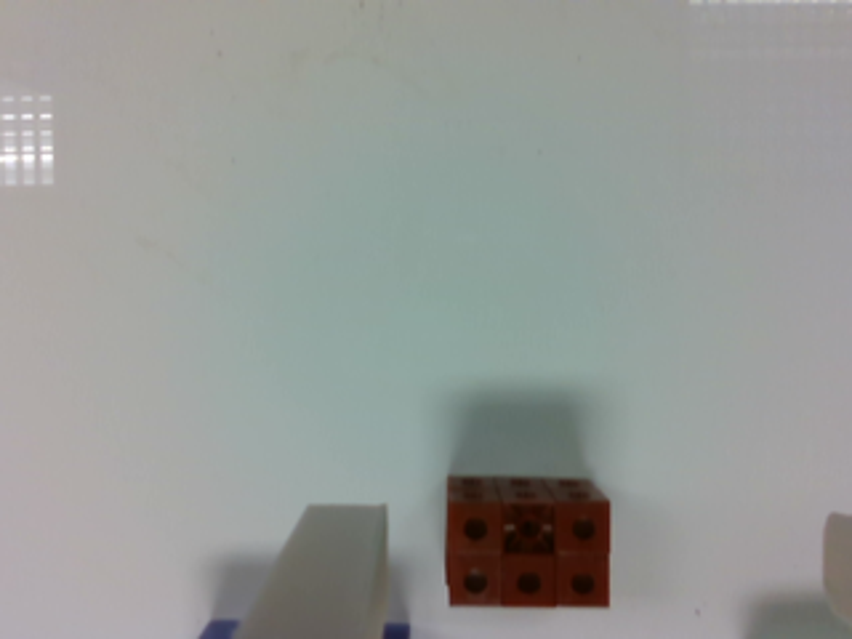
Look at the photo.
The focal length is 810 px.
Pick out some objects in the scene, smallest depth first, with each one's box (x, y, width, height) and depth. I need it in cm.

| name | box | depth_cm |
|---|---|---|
| brown cube block | [447, 477, 56, 77] | 28.5 |
| brown cube block | [546, 479, 64, 75] | 28.6 |
| brown cube block | [495, 477, 59, 77] | 28.6 |
| brown cube block | [556, 554, 54, 53] | 28.8 |
| brown cube block | [501, 554, 55, 53] | 28.8 |
| brown cube block | [447, 554, 54, 53] | 28.8 |

